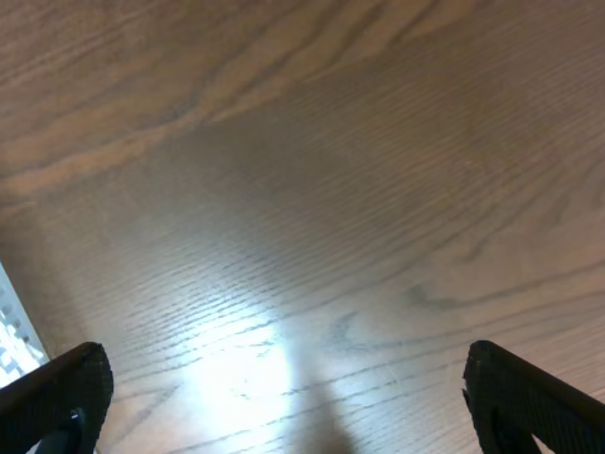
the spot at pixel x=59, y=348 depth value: 12.6 in
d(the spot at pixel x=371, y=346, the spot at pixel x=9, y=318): 11.1 in
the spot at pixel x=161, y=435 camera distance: 13.7 in
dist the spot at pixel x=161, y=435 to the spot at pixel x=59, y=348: 4.5 in
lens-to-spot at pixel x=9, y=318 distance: 11.4 in
